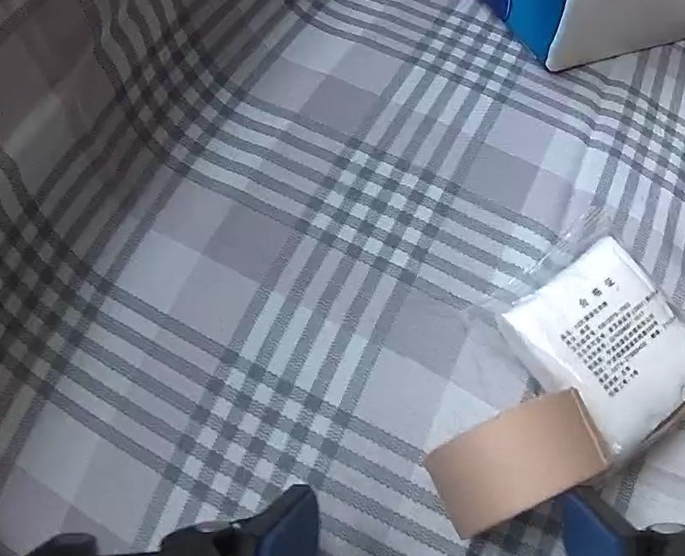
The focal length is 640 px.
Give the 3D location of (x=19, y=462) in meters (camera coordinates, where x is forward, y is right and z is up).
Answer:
(0.192, -0.112, -0.058)

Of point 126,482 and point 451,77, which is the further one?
point 451,77

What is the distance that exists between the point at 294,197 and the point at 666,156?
158 mm

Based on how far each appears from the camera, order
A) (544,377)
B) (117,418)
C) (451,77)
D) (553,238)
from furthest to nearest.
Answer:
1. (451,77)
2. (553,238)
3. (117,418)
4. (544,377)

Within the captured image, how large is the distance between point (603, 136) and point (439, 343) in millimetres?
121

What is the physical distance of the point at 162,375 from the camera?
0.21 meters

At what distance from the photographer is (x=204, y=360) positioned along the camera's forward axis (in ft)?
0.69

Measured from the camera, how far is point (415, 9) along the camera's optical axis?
0.953ft

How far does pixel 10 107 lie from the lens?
18.0 cm

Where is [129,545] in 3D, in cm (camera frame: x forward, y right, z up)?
(18.3, -7.0, -8.1)

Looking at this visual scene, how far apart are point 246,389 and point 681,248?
17.3 centimetres

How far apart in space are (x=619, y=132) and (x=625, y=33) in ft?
0.17

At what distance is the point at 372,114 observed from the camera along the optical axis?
258 millimetres

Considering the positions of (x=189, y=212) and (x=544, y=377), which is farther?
(x=189, y=212)

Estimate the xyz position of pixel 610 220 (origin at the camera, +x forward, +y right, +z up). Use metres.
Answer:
(0.234, 0.102, 0.024)

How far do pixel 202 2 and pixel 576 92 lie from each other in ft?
0.54

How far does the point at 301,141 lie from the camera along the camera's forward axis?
0.825 ft

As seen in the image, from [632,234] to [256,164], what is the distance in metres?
0.15

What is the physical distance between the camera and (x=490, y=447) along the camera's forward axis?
0.15 metres

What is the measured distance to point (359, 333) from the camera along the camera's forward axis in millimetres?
215

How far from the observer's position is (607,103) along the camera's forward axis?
264 mm

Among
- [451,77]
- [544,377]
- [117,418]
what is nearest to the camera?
[544,377]

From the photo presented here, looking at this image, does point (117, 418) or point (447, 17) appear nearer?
point (117, 418)
